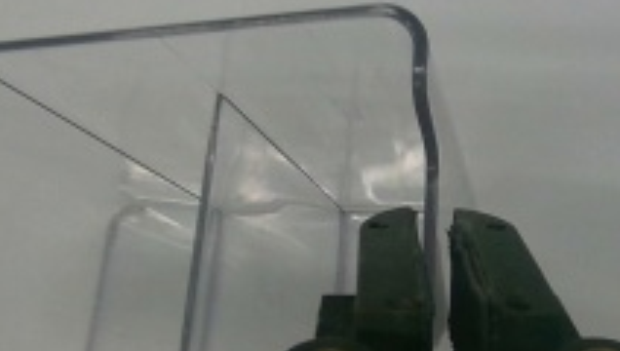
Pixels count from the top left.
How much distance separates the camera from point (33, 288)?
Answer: Around 9 inches.
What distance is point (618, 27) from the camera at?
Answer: Around 7 inches.
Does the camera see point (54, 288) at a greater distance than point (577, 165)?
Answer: Yes.
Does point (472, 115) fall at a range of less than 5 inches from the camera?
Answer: No.
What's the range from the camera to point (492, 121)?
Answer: Around 7 inches.
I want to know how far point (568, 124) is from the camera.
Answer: Around 7 inches.
